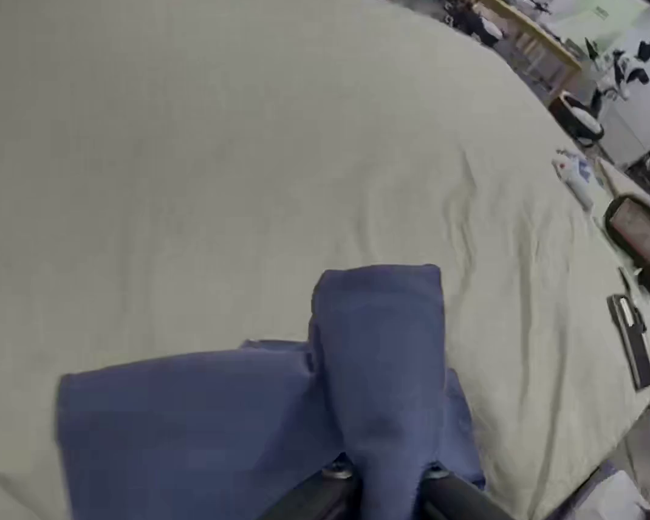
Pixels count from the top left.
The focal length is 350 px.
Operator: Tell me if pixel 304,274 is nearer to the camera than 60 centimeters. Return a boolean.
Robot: true
